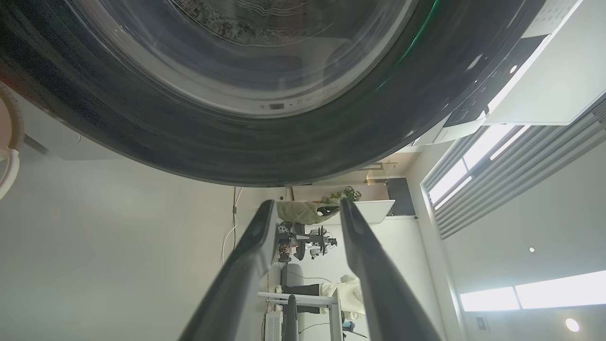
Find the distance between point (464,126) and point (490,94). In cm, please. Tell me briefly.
roughly 5.8 centimetres
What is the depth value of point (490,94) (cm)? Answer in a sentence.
It's about 30.1 centimetres away.
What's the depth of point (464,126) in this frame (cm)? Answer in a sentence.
That's 34.9 centimetres.
